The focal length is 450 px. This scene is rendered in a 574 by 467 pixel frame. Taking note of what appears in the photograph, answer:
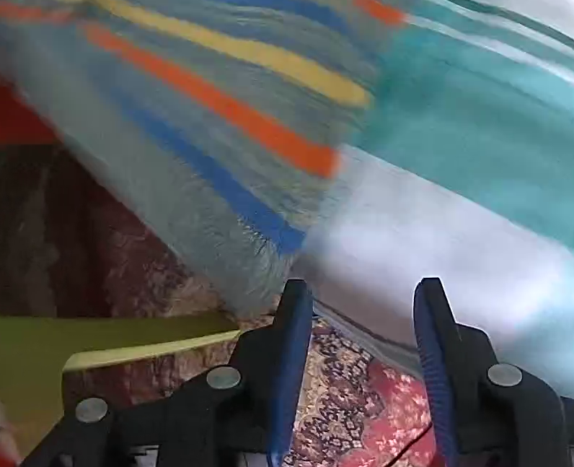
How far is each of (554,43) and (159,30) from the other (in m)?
0.189

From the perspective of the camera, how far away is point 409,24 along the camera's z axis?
166 mm

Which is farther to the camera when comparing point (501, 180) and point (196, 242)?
point (196, 242)

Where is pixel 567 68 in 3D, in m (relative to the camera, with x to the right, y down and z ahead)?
(0.109, -0.063, 0.141)

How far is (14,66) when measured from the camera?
283 mm

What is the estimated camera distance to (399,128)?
0.153 m

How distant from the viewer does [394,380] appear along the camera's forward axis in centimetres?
59.7

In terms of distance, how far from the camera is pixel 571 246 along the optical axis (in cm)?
12.2

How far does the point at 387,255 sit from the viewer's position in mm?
155

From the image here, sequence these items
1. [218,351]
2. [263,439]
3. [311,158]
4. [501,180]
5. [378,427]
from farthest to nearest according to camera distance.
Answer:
[218,351] → [378,427] → [311,158] → [501,180] → [263,439]

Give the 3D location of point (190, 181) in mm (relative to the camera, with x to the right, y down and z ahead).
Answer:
(-43, -22, 193)

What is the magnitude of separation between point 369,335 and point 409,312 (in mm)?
22

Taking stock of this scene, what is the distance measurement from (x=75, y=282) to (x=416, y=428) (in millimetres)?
657

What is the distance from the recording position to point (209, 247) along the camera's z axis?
189 millimetres

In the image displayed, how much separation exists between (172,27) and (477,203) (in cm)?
16.9

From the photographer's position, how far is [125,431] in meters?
0.079

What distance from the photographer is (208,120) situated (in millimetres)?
187

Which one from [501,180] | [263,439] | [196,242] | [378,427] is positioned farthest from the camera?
[378,427]

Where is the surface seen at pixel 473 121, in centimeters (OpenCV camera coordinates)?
(6.6, -4.0, 14.6)

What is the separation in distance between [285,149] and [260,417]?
0.113 m

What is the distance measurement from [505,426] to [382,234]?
0.093 metres

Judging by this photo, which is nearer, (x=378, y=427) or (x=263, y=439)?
(x=263, y=439)

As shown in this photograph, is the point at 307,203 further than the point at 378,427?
No
